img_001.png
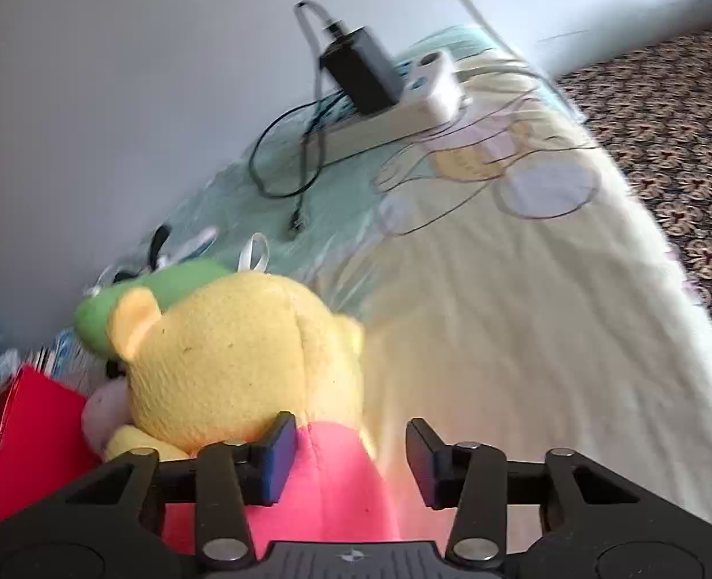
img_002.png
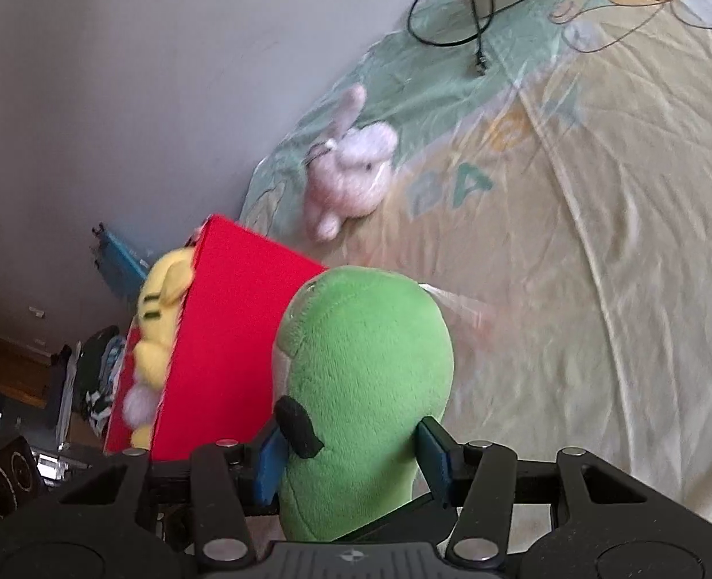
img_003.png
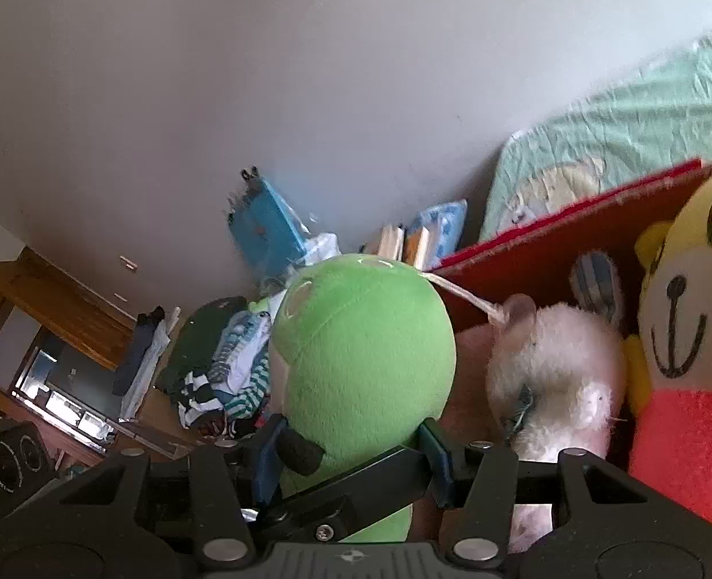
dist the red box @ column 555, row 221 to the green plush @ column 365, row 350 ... 15.2 cm
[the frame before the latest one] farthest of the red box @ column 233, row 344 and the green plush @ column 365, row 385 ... the red box
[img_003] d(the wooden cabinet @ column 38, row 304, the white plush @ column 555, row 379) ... 205.3 cm
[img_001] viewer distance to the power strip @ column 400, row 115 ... 33.0 cm
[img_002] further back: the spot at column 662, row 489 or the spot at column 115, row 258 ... the spot at column 115, row 258
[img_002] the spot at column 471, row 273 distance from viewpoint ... 25.7 cm
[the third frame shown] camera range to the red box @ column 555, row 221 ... 21.7 cm
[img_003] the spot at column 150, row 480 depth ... 7.6 cm
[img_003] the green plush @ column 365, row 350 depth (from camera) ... 12.4 cm
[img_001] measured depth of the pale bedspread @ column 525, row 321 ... 19.6 cm
